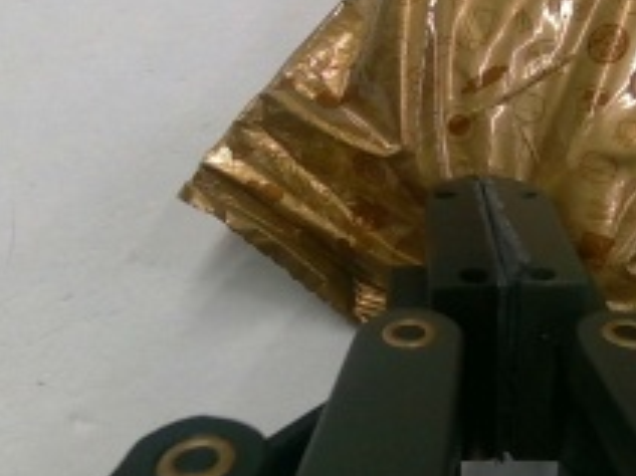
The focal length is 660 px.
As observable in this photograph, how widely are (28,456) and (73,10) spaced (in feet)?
0.314

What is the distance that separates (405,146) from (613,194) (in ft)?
0.110

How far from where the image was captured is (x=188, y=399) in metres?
0.109

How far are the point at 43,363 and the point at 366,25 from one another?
77 millimetres

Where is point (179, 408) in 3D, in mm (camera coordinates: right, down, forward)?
(-21, 27, 109)

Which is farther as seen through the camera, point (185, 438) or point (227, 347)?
point (227, 347)

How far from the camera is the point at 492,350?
0.249 feet

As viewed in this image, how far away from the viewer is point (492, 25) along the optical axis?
0.103 meters

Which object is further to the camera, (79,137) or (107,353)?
(79,137)

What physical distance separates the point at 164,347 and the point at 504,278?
62 mm

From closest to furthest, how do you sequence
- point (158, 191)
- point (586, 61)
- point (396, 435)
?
point (396, 435), point (586, 61), point (158, 191)

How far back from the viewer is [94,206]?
130 millimetres

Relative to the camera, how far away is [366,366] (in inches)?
2.62

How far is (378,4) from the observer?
4.30 inches

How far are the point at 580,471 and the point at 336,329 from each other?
4.6cm

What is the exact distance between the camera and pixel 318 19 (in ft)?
0.475

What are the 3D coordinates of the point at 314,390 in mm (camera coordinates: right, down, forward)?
(0, 25, 107)

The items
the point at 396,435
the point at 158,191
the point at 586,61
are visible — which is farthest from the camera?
the point at 158,191

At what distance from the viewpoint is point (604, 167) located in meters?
0.096

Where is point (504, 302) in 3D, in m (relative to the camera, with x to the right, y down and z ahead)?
(0.022, 0.008, 0.075)

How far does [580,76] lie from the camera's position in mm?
99

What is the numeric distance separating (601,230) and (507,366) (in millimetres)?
33

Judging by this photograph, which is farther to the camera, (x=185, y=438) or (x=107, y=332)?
(x=107, y=332)
